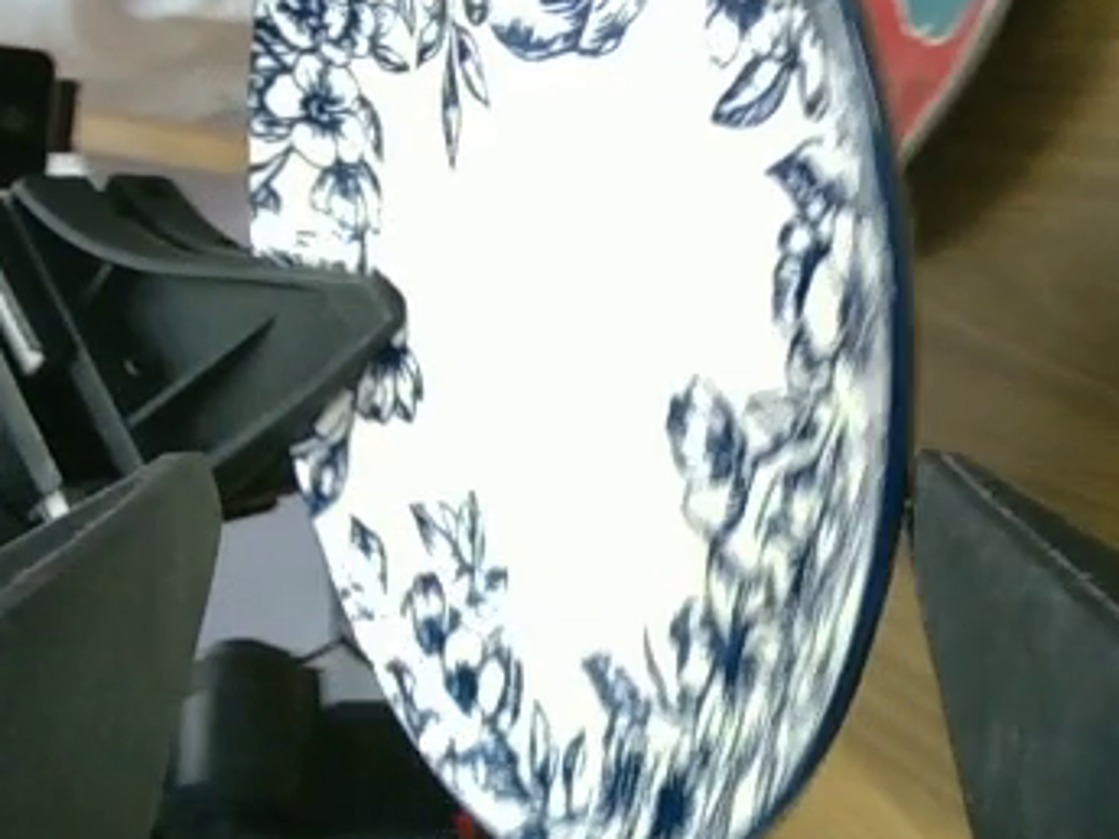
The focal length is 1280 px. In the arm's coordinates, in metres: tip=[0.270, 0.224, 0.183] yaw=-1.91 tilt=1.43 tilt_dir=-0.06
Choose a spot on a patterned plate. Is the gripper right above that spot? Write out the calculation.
Patterned plate: at (561, 95)
Where the gripper would land: (840, 518)
Error right in the image: about -0.045 m
Error up in the image: about 0.083 m
Image right, in the arm's axes = (cos(yaw), sin(yaw)) = (cos(-1.91), sin(-1.91)) = (-0.333, -0.943)
Image up, in the arm's axes = (-sin(yaw), cos(yaw)) = (0.943, -0.333)
Move = error right * image right + error up * image up = -0.045 * (-0.333, -0.943) + 0.083 * (0.943, -0.333) = (0.093, 0.015) m
Goal = tip + move = (0.270, 0.224) + (0.093, 0.015) = (0.363, 0.239) m
Distance to move = sqrt(0.093^2 + 0.015^2) = 0.094 m
Lined up (within 0.02 m)? 0.094 >= 0.02, so no
